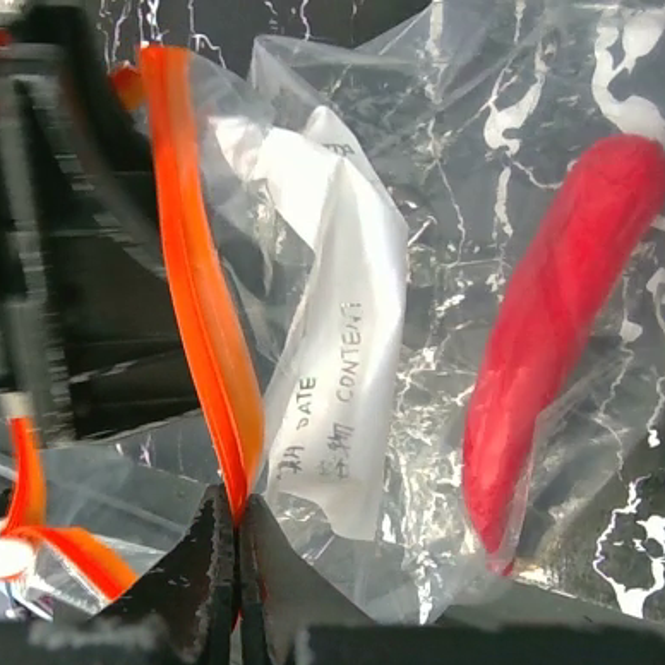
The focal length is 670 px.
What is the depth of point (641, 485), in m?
0.235
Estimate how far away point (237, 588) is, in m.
0.097
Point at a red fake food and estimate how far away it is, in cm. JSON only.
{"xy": [612, 192], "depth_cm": 21.1}
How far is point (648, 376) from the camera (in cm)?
22.9
